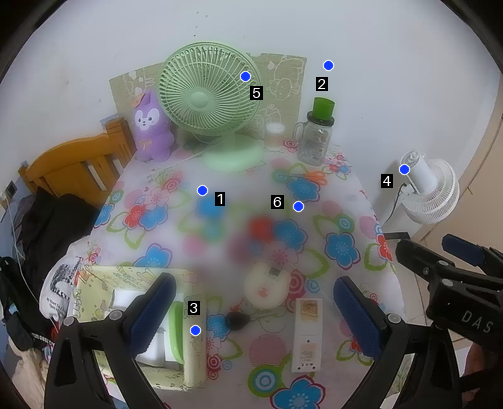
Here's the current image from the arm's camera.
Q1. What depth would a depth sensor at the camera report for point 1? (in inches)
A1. 17.5

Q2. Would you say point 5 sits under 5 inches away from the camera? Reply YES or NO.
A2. NO.

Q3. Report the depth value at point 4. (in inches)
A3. 20.2

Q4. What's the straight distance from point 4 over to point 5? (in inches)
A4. 23.7

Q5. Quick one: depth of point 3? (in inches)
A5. 7.7

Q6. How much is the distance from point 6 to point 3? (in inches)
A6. 12.7

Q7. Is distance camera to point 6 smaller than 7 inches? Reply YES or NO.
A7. NO.

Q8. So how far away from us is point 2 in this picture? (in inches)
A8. 15.1

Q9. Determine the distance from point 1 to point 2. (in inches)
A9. 19.6

